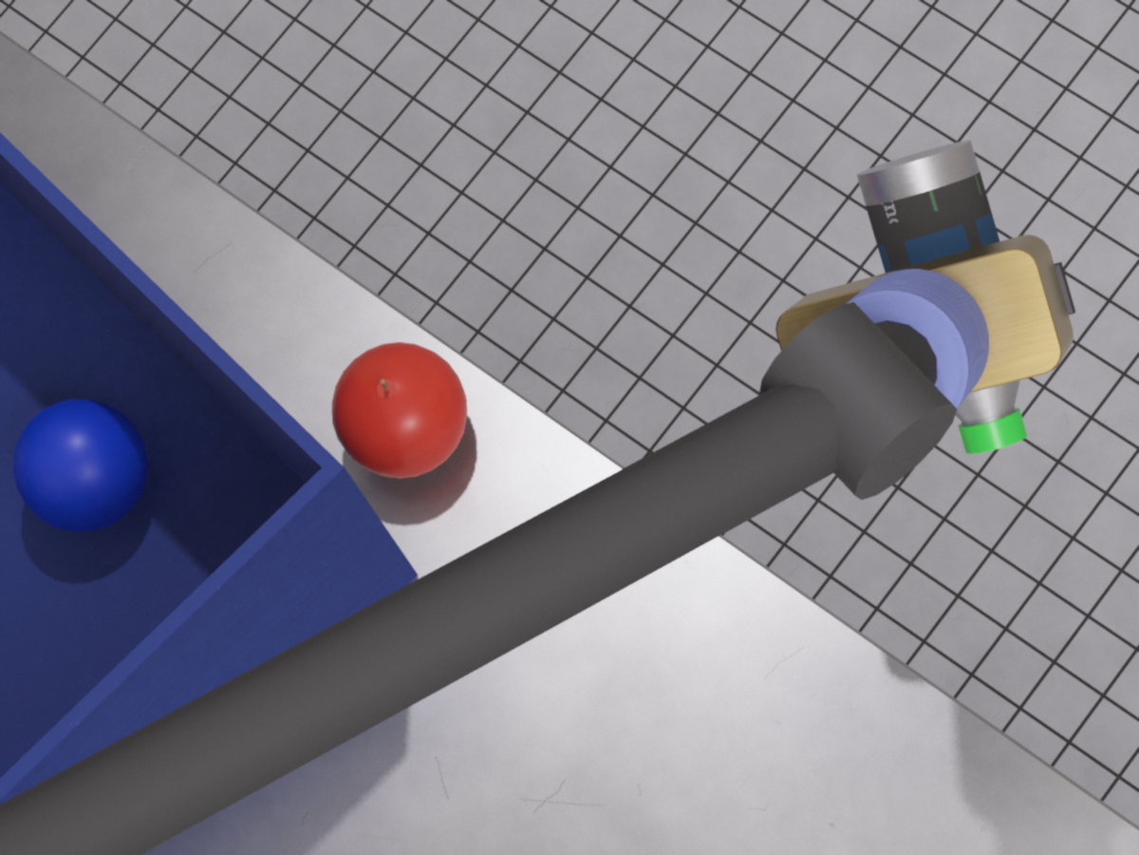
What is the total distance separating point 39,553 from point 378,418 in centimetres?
20.1

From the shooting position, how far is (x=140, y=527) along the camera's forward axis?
1434mm

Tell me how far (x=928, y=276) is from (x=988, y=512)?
3.324 ft

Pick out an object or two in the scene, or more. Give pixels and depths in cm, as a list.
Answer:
- ball [80,465]: 138.1 cm

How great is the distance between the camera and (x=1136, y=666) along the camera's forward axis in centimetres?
213.1

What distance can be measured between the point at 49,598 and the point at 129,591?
0.137 ft

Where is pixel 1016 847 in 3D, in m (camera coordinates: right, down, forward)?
(0.210, 0.197, 1.320)

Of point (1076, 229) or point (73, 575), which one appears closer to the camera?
point (73, 575)

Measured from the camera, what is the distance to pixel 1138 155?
226.8cm

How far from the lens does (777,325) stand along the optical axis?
1.239 meters

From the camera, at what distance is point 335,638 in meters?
1.029

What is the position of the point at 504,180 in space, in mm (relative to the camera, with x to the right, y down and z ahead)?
(-54, -206, 2341)

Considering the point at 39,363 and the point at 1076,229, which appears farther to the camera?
the point at 1076,229

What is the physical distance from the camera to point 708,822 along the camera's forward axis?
134.5 centimetres

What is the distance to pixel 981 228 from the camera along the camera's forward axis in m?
1.300

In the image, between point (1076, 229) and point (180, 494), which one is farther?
point (1076, 229)

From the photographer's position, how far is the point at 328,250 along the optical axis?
234.3cm

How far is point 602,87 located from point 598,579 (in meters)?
1.352
